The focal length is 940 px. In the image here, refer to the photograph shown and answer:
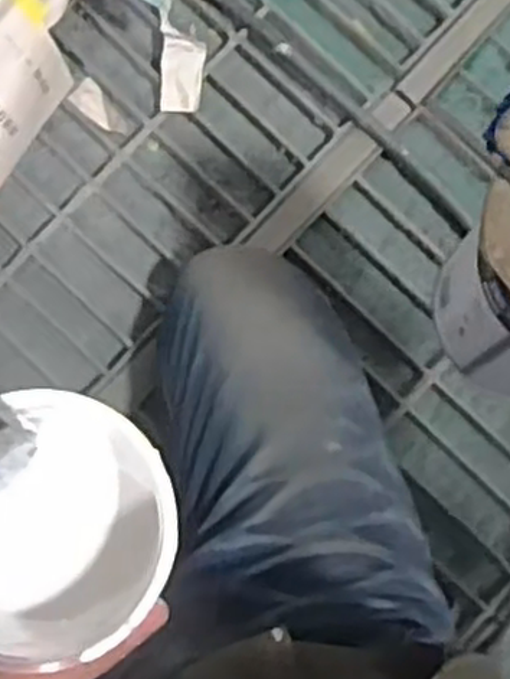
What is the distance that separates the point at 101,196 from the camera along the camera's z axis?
889mm

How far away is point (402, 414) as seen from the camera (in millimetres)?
892

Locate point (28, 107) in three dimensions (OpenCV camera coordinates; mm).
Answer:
(-188, -192, 761)

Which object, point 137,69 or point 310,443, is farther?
point 137,69

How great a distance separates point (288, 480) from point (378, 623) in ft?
0.37

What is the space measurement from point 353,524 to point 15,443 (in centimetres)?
34.8

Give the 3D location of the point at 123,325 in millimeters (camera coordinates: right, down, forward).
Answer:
(-126, -14, 884)

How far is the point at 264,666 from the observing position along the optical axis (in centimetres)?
46.9

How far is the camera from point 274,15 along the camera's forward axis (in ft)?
2.98

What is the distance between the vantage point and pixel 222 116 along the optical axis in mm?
901

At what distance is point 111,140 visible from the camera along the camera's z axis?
897 millimetres

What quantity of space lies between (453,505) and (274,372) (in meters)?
0.31

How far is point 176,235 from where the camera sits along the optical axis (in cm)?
89.5

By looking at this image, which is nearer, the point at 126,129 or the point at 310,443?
the point at 310,443

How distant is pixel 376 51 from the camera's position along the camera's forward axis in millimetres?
916

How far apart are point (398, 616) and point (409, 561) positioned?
0.06m

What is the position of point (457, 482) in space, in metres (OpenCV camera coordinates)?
(0.191, 0.136, 0.914)

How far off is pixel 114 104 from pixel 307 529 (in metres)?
0.49

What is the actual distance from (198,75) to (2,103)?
0.21 meters
